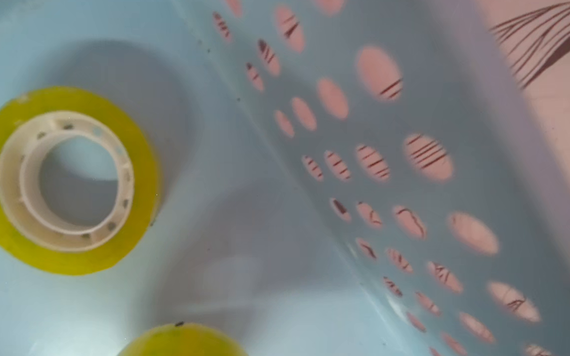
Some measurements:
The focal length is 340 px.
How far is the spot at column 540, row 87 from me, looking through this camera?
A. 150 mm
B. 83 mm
A

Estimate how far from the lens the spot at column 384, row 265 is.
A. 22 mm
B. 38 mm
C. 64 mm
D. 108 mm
D

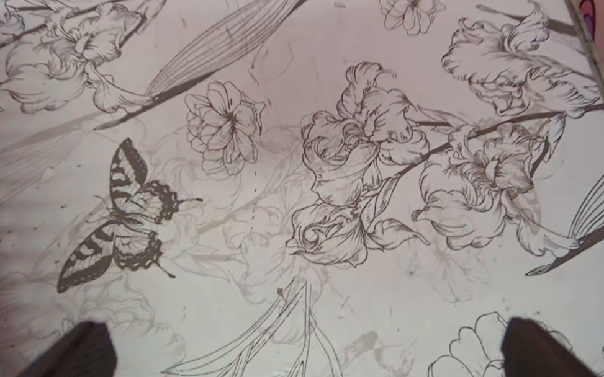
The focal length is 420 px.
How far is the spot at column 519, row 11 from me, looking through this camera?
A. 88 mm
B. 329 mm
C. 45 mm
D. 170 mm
B

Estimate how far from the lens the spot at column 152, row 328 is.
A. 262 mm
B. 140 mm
A

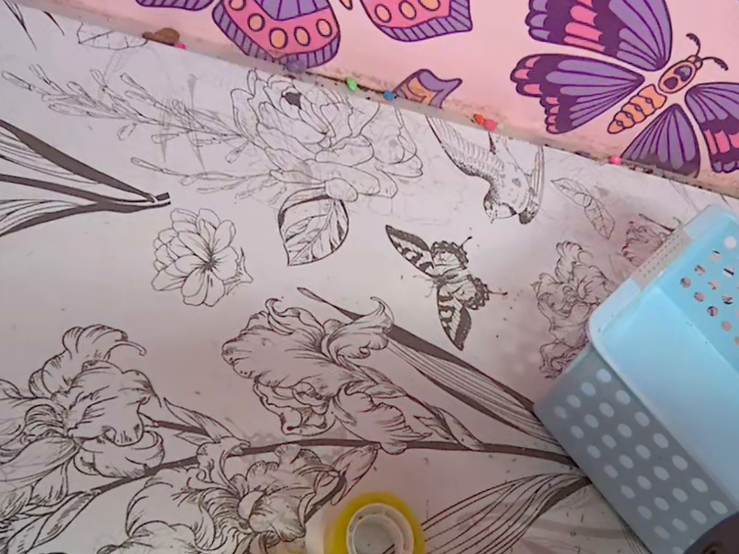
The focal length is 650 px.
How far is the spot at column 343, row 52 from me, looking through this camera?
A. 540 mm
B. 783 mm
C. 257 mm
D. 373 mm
A

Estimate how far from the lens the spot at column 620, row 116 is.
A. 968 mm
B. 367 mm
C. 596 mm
C

